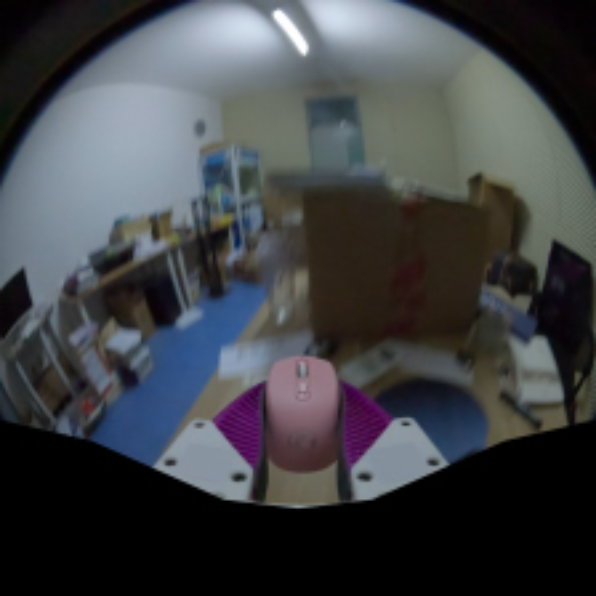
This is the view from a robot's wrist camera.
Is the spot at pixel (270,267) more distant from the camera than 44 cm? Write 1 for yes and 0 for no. 1
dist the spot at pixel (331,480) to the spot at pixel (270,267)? 46 cm
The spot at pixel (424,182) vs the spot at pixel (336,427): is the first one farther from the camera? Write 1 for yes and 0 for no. 1
